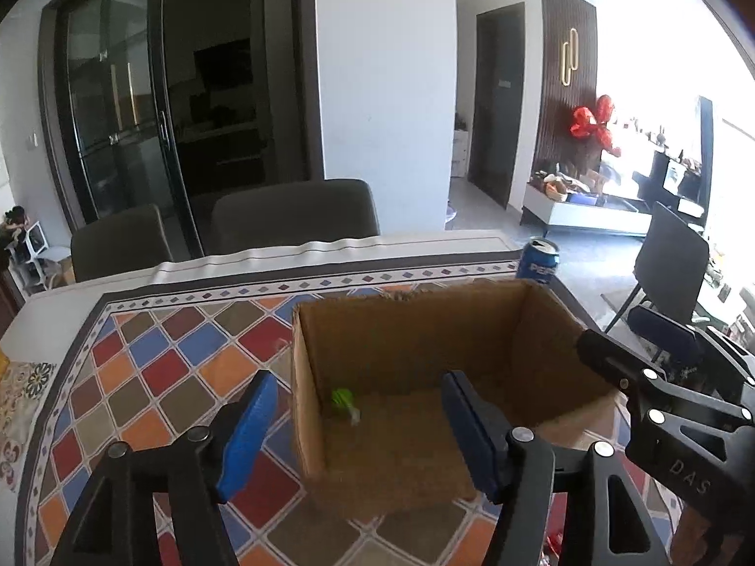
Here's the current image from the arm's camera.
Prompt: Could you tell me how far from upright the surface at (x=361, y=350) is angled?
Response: 2°

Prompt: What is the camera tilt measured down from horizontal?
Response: 37°

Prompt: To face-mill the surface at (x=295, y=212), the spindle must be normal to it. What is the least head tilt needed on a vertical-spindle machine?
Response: 63°

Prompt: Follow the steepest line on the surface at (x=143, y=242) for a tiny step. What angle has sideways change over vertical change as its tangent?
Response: 25°

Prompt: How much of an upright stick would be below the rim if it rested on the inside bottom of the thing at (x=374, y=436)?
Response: 14 centimeters

